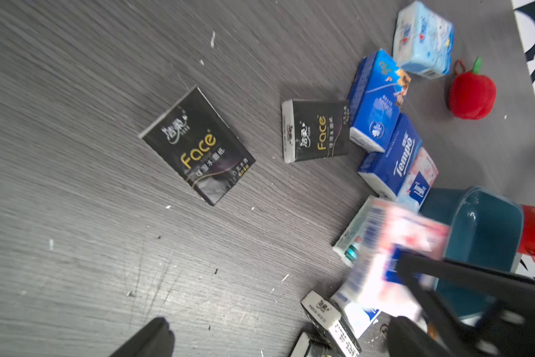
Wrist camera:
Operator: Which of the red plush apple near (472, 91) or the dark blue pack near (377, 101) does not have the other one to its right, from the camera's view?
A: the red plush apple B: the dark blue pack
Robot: A
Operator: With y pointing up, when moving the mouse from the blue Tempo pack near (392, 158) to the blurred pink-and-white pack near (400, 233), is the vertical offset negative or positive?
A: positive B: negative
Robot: B
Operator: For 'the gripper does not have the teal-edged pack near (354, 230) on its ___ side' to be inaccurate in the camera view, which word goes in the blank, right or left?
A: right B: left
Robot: A
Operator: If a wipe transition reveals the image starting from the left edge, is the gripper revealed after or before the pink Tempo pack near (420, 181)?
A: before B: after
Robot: A
